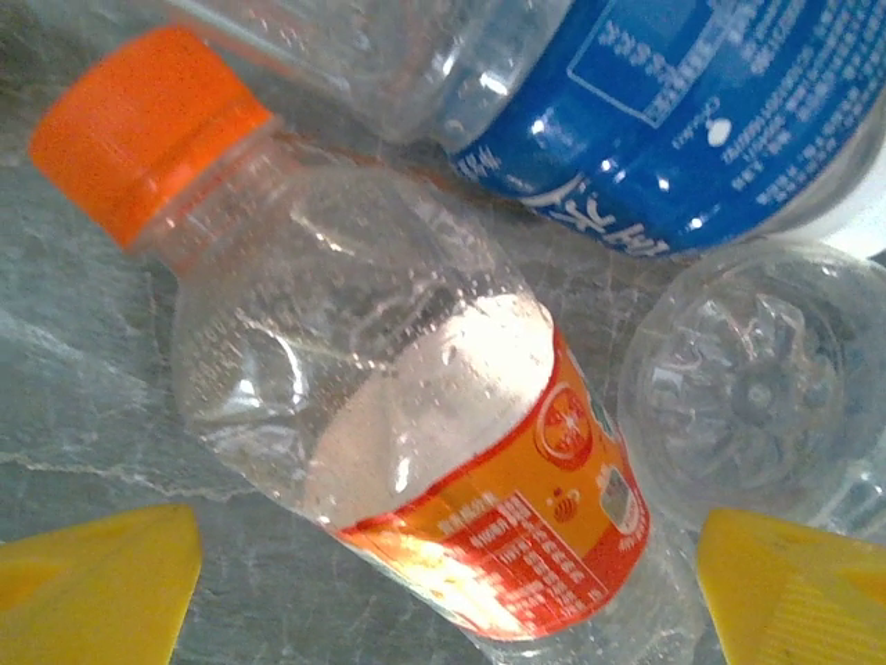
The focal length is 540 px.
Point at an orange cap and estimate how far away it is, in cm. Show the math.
Position in the image: (148, 118)
Edge pixels: (66, 195), (220, 59)
Size in pixels = √((220 - 66)² + (195 - 59)²) = 205 px
Actual size ≈ 2.9 cm
Depth = focal length × actual size / size in pixels = 540 × 2.9 / 205 = 7.6 cm
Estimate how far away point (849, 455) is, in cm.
9.2
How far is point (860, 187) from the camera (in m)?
0.099
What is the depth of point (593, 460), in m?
0.091
